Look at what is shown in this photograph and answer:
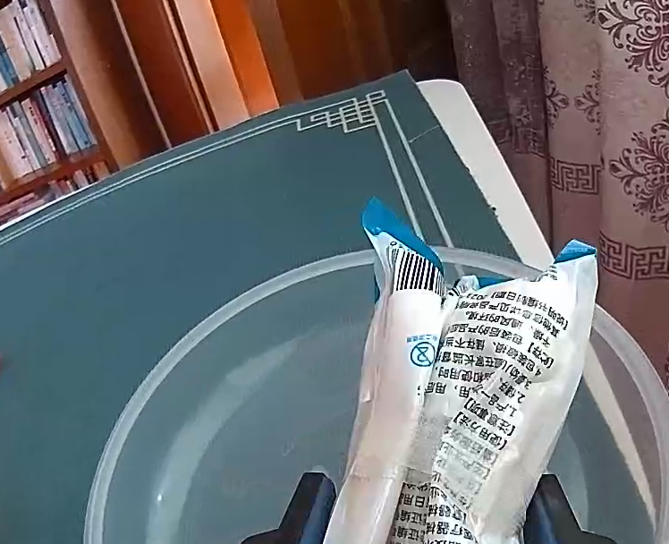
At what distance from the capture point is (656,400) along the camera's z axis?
0.16 meters

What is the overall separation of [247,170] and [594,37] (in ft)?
1.47

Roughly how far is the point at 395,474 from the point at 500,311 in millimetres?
39

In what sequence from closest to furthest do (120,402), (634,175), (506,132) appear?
(120,402)
(634,175)
(506,132)

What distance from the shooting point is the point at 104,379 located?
30.7 cm

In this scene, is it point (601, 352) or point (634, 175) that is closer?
point (601, 352)

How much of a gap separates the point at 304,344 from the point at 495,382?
0.543 ft

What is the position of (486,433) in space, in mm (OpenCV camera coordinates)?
(28, 30, 96)

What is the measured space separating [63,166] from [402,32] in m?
0.99

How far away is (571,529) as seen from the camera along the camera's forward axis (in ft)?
0.27

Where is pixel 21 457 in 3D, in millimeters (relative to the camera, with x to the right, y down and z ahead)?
(-194, 102, 279)

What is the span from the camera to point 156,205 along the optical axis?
0.46 m

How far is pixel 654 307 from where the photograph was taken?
557 millimetres

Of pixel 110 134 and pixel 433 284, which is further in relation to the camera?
pixel 110 134

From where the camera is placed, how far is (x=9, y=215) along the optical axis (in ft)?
4.78

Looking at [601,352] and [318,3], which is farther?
[318,3]

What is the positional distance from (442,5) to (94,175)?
973mm

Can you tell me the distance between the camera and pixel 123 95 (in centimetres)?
128.9

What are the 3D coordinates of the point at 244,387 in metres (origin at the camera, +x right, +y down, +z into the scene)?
(-0.043, 0.054, 0.255)

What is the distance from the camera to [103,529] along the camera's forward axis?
0.616 feet

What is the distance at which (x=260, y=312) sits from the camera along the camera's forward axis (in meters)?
0.26

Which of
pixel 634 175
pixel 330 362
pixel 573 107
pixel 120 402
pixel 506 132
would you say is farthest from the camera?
pixel 506 132

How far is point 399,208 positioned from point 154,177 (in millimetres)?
277
